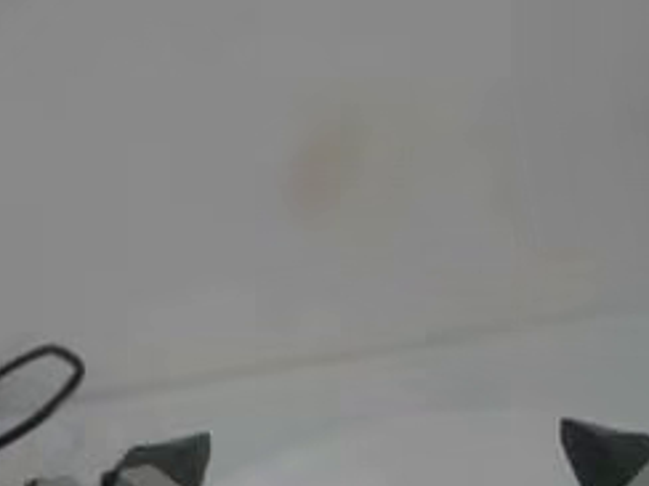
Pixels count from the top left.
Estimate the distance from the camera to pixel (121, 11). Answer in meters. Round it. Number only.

0.58

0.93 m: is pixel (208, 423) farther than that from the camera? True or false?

false

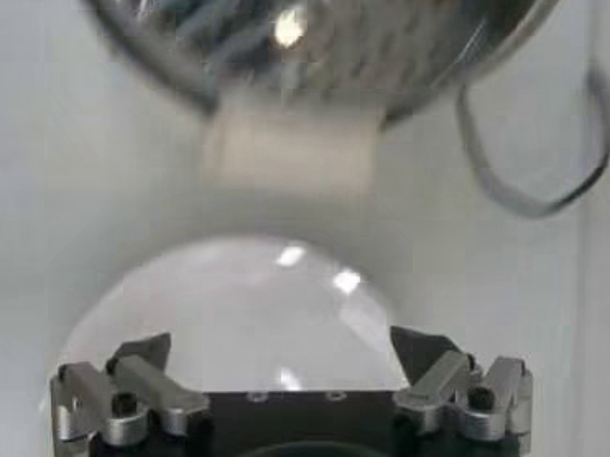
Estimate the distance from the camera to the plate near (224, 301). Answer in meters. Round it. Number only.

0.45

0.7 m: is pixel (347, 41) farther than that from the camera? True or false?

false

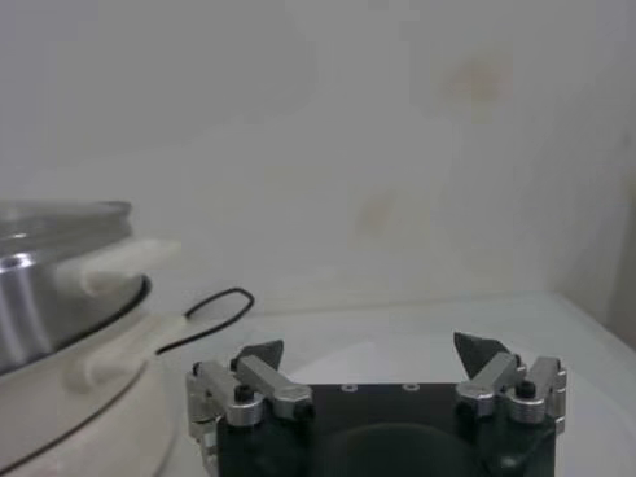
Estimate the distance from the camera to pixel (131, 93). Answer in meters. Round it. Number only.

0.63

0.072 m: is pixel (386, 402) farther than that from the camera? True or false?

true

